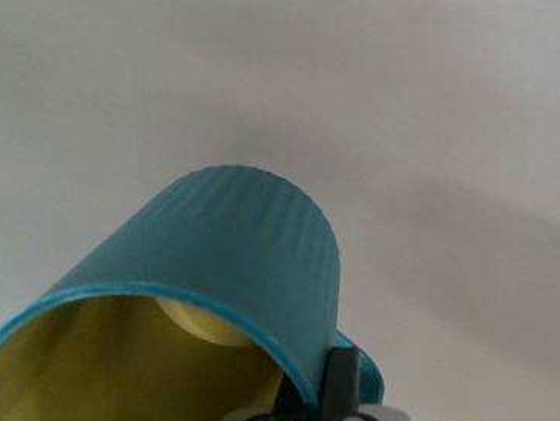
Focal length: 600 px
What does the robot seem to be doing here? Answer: It seems to be gripping or handling a cup by its rim above a pale surface.
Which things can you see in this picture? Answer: I can see a blue cup with a yellowish inside, part of a dark gripper at the bottom edge, and a plain pale surface.
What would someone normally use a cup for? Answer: A cup is normally used for holding a drink.
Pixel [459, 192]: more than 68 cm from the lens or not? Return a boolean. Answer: False
